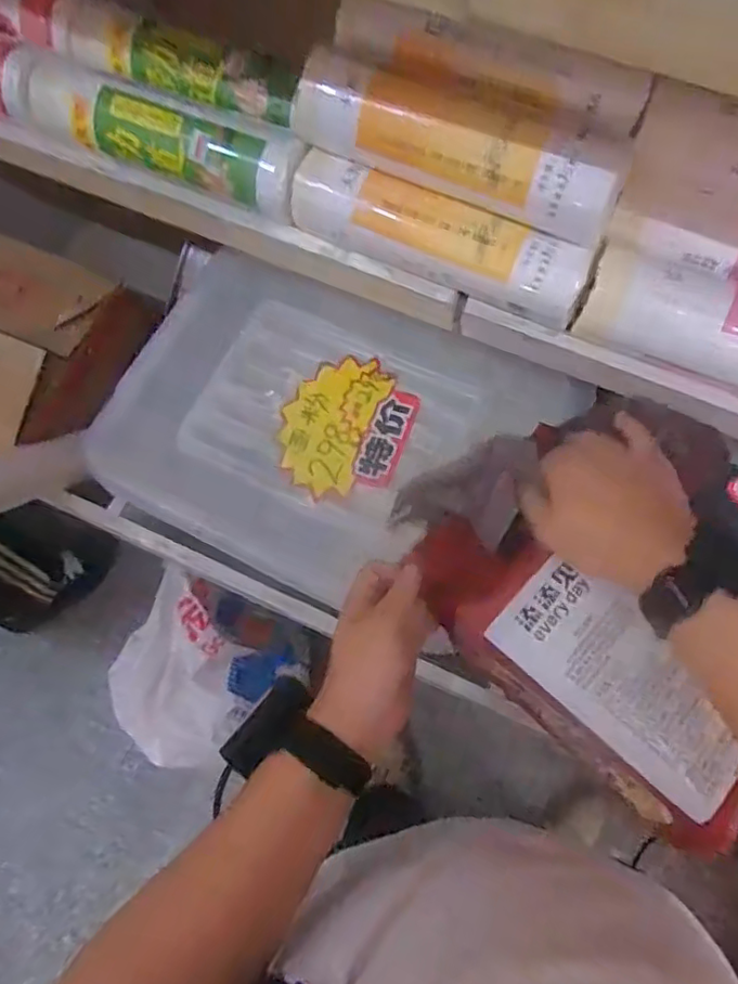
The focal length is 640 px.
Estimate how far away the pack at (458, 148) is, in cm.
45.5
